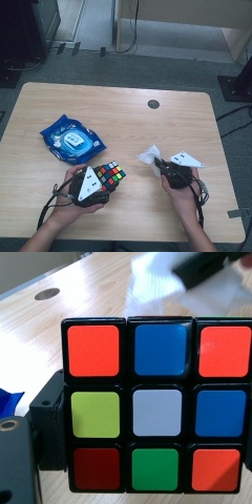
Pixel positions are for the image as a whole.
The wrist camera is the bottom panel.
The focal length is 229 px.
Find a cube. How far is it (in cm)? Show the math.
Location: (159, 404)
Opposite edges: (63, 403), (249, 405)
Span in the image = √((249 - 63)² + (405 - 403)²) = 186 px
Physical span ≈ 6.3 cm
Distance = focal length · physical span / span in the image = 229 · 6.3 / 186 = 7.8 cm
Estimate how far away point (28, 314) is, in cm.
37.7
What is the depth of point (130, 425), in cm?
7.9
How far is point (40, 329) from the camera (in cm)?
33.3
